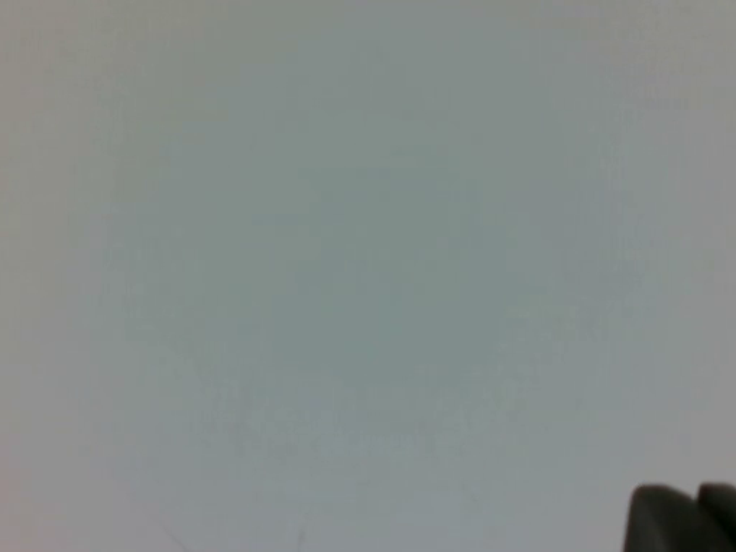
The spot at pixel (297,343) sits 32.4 centimeters from the camera.
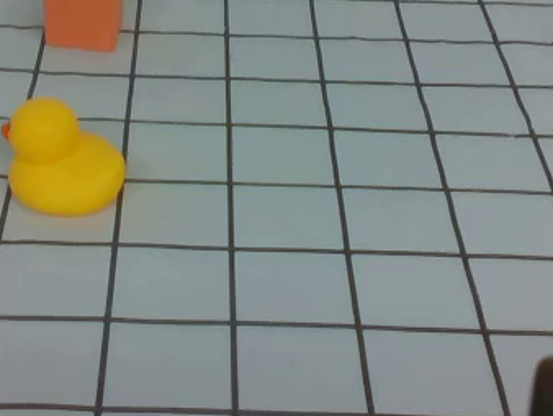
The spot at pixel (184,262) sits 40.6 centimeters from the camera.
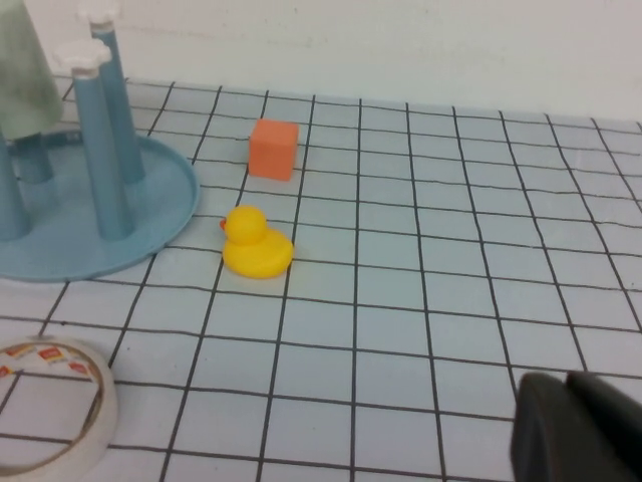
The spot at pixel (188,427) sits 33.5 centimeters from the camera.
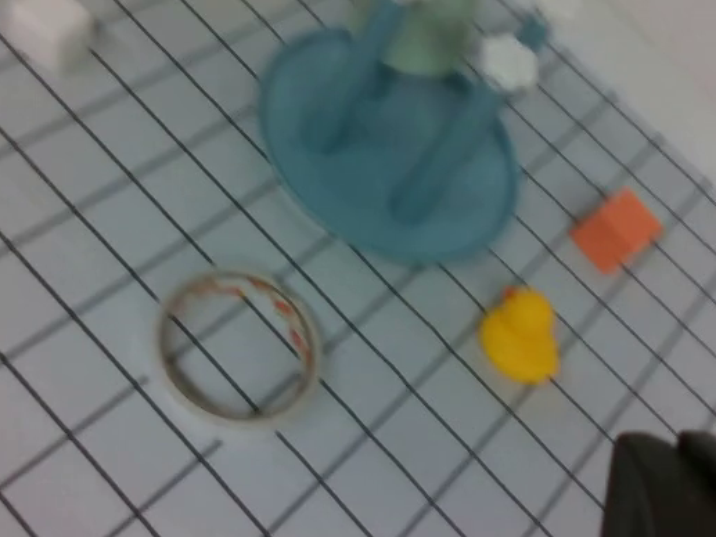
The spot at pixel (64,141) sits 46.9 centimeters from the camera.
